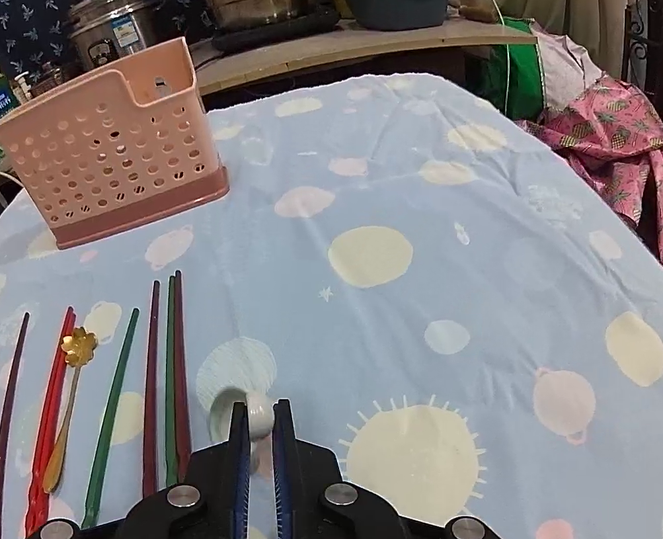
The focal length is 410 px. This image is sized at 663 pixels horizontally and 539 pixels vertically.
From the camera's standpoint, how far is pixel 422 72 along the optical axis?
74.6cm

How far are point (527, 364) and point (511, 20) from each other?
0.984 meters

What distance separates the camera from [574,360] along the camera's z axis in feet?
0.616

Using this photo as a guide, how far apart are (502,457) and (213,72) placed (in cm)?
75.0

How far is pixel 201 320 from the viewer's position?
0.245 meters

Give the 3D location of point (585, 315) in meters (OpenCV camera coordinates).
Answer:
(0.151, 0.022, 0.206)

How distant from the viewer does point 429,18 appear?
706 millimetres

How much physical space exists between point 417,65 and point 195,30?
0.739 meters

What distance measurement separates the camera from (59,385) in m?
0.217

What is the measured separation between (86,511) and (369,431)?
149 millimetres

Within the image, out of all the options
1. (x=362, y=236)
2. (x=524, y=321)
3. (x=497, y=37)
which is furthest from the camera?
(x=497, y=37)

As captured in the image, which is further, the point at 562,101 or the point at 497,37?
the point at 562,101

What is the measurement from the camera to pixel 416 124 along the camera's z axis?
41.3 cm

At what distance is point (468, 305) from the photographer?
0.736ft

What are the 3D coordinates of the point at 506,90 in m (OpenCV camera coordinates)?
(0.412, -0.412, 0.816)

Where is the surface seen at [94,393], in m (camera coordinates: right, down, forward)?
(-0.145, 0.075, 0.213)

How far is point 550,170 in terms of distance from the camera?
0.320 m

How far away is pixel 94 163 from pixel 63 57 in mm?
1115

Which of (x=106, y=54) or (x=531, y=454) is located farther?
(x=106, y=54)

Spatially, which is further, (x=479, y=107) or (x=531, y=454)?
(x=479, y=107)

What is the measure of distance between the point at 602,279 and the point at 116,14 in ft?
3.355

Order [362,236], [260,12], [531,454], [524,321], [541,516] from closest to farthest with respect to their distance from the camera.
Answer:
[541,516] < [531,454] < [524,321] < [362,236] < [260,12]

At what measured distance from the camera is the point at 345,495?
6.8cm
